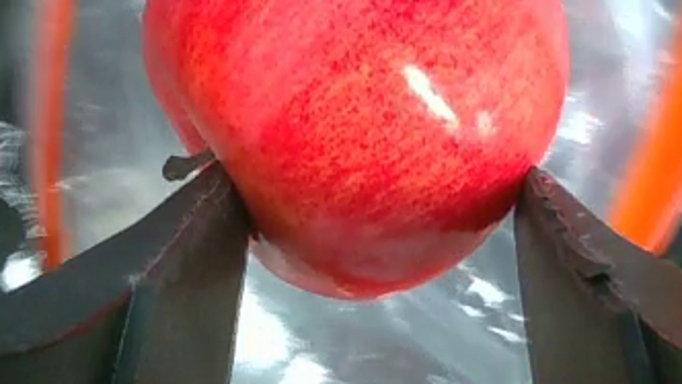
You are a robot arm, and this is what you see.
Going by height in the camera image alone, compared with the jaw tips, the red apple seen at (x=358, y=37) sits higher.
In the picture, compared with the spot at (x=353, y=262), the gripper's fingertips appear higher.
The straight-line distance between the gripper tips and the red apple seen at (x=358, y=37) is 3.8 centimeters.
